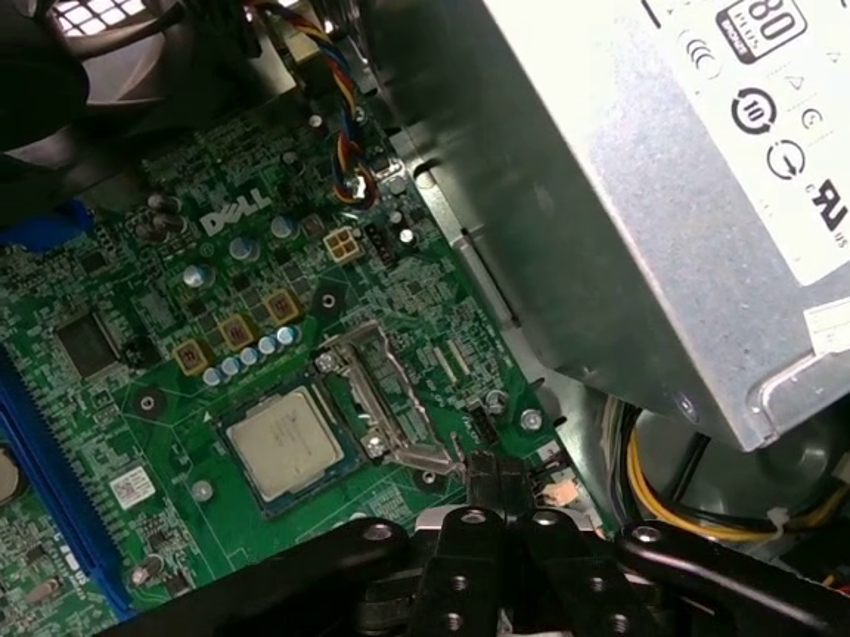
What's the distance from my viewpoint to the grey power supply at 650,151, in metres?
roughly 0.08 metres
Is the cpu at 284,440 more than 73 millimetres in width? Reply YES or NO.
NO
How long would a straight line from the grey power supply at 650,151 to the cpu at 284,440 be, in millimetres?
roughly 173 millimetres
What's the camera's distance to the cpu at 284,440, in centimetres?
roughly 21 centimetres
